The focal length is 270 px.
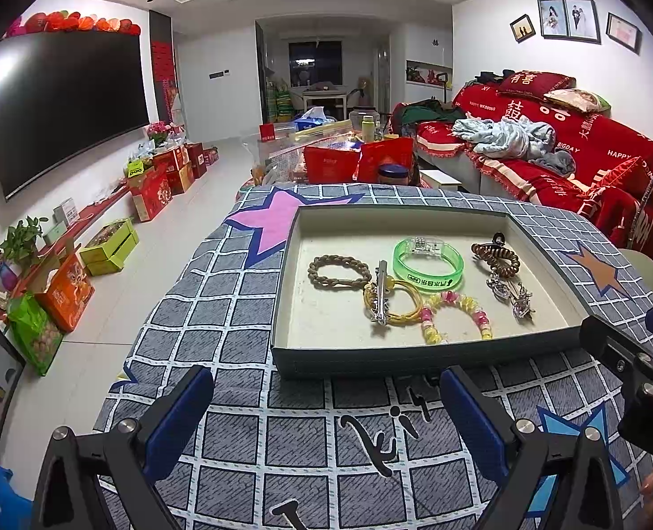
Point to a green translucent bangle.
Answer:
[428, 265]

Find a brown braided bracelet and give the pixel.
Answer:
(338, 272)

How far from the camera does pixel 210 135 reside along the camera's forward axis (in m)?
4.11

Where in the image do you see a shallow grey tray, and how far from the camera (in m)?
(413, 365), 0.170 m

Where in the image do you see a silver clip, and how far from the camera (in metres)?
(381, 294), 0.224 metres

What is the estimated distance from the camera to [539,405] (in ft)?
0.46

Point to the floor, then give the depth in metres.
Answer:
[114, 296], 1.111 metres

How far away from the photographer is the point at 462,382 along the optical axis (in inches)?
3.17

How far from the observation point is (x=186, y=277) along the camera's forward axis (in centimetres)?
27.6

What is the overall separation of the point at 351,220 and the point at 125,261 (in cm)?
163.9

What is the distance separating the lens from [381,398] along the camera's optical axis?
6.51 inches

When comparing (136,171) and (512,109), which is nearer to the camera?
(512,109)

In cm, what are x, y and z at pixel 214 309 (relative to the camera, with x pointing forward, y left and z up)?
(24.0, 10.5, -4.1)

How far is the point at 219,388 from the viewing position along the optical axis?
0.17 m

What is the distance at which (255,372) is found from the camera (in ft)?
0.60

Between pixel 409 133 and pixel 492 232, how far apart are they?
2.42m

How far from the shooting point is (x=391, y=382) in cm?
17.5

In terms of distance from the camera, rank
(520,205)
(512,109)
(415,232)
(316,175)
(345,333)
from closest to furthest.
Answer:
(345,333), (415,232), (520,205), (316,175), (512,109)

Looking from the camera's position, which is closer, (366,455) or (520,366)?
(366,455)

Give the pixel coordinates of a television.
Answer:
(61, 105)

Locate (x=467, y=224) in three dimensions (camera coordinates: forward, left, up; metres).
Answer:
(0.331, -0.187, 0.057)

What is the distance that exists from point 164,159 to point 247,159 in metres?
1.14

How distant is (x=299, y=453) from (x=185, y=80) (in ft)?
17.29
